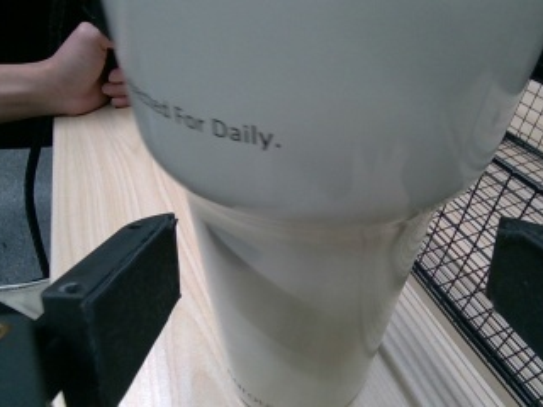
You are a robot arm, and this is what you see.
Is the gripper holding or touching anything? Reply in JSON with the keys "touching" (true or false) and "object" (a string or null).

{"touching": false, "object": null}

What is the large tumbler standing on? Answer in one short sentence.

The tumbler is standing on a light wooden surface.

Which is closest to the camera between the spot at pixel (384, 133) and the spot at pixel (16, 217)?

the spot at pixel (384, 133)

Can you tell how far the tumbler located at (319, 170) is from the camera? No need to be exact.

3 inches

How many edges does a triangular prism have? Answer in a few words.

Nine edges.

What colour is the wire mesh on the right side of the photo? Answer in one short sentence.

The wire mesh is black.

